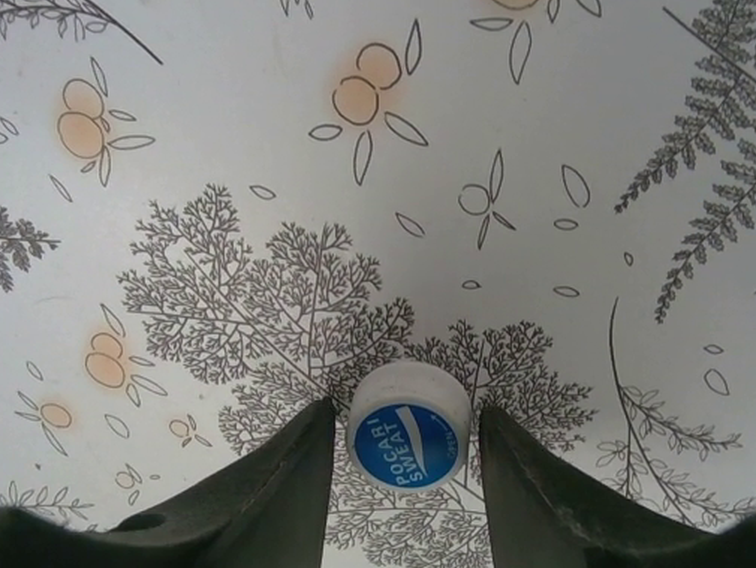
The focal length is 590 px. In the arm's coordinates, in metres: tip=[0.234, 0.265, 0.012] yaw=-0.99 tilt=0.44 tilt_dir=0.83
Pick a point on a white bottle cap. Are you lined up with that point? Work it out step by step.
White bottle cap: pixel (407, 424)
Spot straight below the gripper: (406, 416)
Offset right in the image ≈ 0.002 m
Offset up in the image ≈ 0.006 m
Image right, in the arm's axes = (cos(yaw), sin(yaw)) = (cos(-0.99), sin(-0.99)) = (0.549, -0.836)
Image up, in the arm's axes = (-sin(yaw), cos(yaw)) = (0.836, 0.549)
Move = offset right * image right + offset up * image up = 0.002 * (0.549, -0.836) + 0.006 * (0.836, 0.549) = (0.006, 0.002) m
Goal = tip + move = (0.234, 0.265) + (0.006, 0.002) = (0.240, 0.267) m
Distance to move = sqrt(0.006^2 + 0.002^2) = 0.006 m
Lined up (within 0.02 m)? 0.006 < 0.02, so yes
